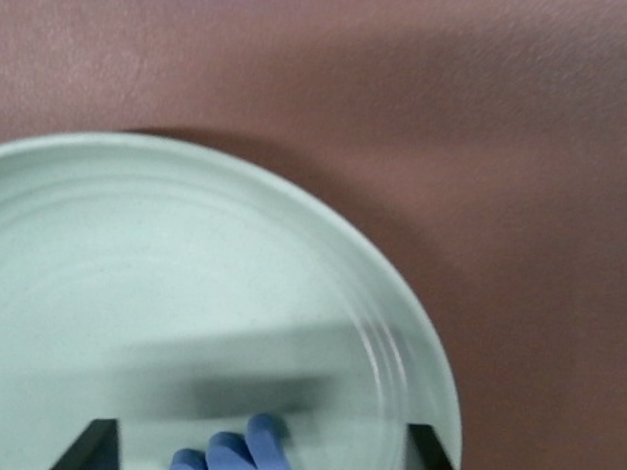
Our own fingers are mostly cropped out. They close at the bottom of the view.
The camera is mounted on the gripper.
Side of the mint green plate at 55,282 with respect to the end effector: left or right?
Horizontally, the mint green plate at 55,282 is offset from the gripper to the left.
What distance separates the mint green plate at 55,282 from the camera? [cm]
In this image, the depth of the mint green plate at 55,282 is roughly 17.4 cm.
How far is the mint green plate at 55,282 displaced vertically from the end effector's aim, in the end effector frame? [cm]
Measured in the wrist cam image, the mint green plate at 55,282's vertical distance from the end effector's aim line is 5.1 cm up.
